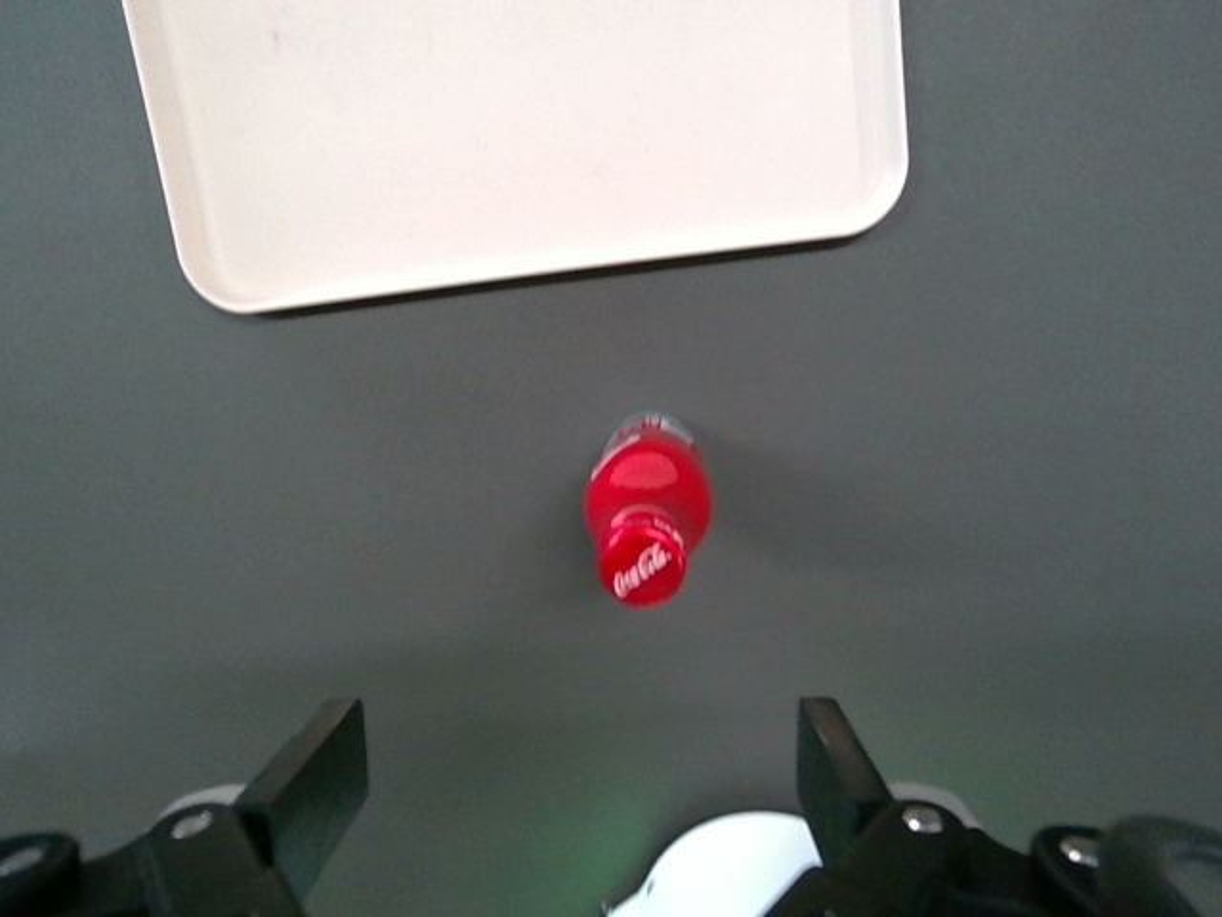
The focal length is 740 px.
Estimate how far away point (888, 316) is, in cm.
38.5
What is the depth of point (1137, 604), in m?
0.406
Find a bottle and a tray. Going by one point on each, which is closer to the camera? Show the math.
Bottle: at (659, 520), depth ≈ 22.7 cm
Tray: at (375, 148), depth ≈ 38.0 cm
Comparison: 22.7 < 38.0
Answer: bottle
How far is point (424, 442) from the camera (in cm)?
40.7
